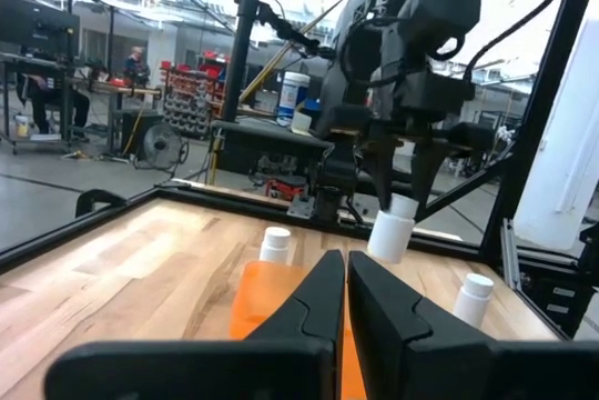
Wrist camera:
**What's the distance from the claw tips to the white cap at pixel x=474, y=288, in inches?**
17.3

